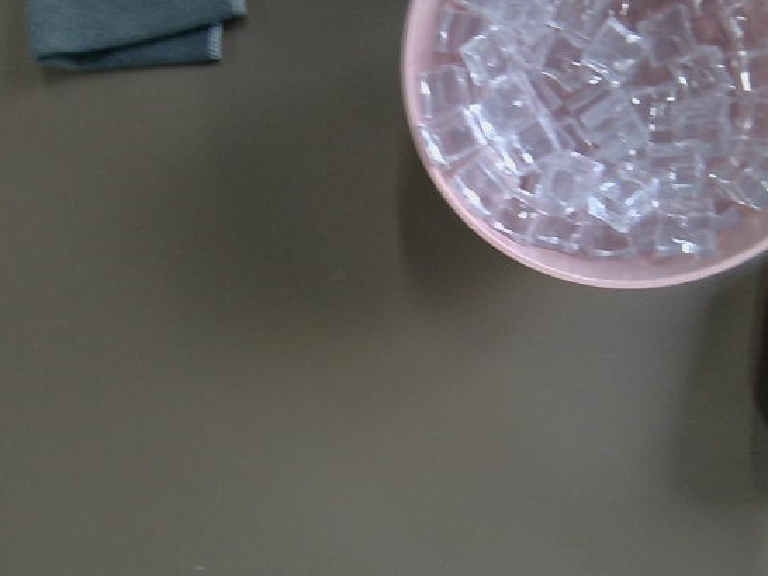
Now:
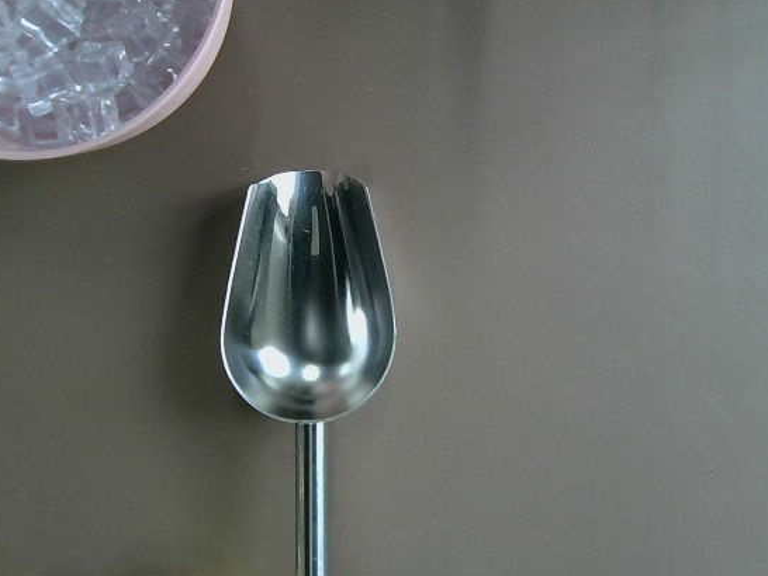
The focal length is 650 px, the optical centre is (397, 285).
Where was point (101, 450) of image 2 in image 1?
[652, 555]
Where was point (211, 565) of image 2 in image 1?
out of view
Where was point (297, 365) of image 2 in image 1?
out of view
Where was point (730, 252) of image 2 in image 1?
out of view
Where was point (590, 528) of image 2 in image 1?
out of view
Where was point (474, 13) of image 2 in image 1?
out of view
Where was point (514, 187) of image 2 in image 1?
out of view
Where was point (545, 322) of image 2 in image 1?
out of view
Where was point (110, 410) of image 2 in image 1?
[658, 514]
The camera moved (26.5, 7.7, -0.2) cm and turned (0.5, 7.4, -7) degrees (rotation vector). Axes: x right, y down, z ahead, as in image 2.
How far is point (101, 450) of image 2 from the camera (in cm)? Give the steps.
Same point in image 1: (652, 555)
Lens distortion: small
With the camera's turn undone = (652, 555) rotated by (-0.5, -7.4, 7) degrees = (527, 575)
Shift in x = 527 - 101 = 426 px
Pixels from centre = 527 - 397 = 130 px
Depth = (focal length * move right - pixels from centre * move ahead) / shift = (650 * 26.5 - 130 * (-0.2)) / 426 = (17225 - (-26)) / 426 = 17251 / 426 = 40.5 cm
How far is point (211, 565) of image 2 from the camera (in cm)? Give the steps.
Same point in image 1: out of view, so can't triangulate
Estimated depth ~ 41.2 cm
